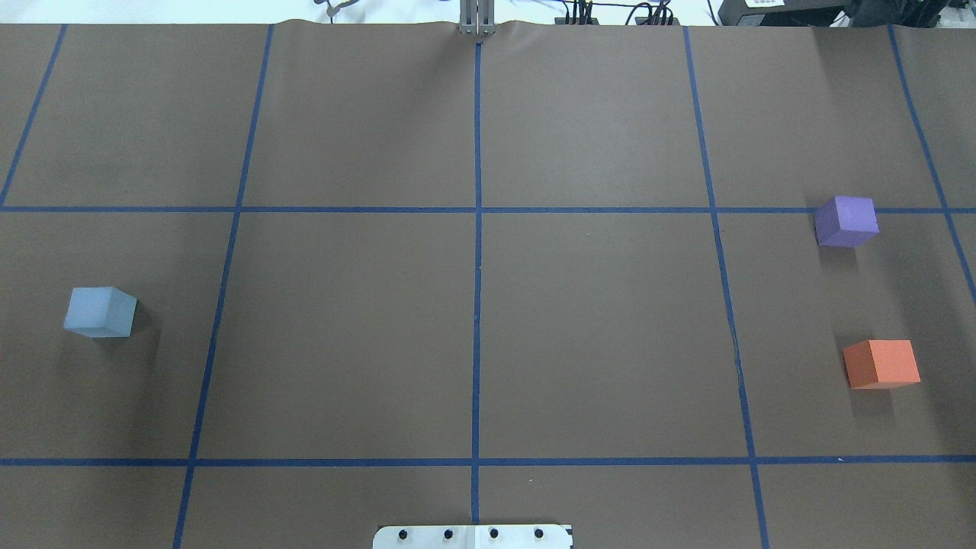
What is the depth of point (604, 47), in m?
1.026
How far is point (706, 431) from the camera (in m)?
0.778
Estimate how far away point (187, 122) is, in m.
0.952
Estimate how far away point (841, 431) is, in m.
0.786
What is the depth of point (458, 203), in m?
0.906
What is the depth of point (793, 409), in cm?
79.2
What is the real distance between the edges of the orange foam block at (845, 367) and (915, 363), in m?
0.085
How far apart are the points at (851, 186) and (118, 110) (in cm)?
130.8
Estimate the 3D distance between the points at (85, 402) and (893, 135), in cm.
140.7
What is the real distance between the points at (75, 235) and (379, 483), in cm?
64.2
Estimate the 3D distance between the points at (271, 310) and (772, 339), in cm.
77.9
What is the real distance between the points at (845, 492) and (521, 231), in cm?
60.5
